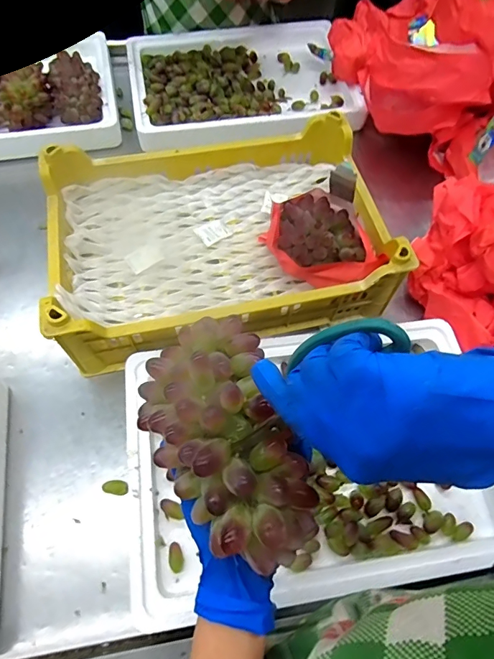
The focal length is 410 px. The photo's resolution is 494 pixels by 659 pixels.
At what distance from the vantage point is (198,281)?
0.594m

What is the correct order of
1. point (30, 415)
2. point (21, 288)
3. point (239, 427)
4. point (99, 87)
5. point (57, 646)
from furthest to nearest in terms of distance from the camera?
point (99, 87), point (21, 288), point (30, 415), point (57, 646), point (239, 427)

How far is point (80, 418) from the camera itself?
21.34 inches

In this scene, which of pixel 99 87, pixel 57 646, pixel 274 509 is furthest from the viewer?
pixel 99 87

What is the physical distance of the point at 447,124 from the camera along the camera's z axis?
675 millimetres

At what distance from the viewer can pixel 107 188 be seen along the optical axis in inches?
25.29

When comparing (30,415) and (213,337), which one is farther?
(30,415)

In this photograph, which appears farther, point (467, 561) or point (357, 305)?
point (357, 305)

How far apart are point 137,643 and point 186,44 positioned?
996 mm

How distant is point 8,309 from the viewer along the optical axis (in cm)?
61.6

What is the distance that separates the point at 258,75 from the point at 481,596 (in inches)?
35.09

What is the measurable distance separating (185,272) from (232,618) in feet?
1.412

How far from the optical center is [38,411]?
1.782ft

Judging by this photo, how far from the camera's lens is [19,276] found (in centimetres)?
64.3

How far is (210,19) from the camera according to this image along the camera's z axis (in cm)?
82.4

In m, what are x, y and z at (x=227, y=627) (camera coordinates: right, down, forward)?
(-0.013, 0.205, 0.281)

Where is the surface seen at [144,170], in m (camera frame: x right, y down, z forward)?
(-0.159, -0.248, 0.637)

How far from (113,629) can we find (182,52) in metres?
0.981

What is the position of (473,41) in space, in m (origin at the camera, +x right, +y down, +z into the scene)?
(0.331, -0.420, 0.598)

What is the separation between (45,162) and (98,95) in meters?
0.276

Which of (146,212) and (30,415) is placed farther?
(146,212)

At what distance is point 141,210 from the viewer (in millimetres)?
638

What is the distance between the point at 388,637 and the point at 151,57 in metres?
0.973
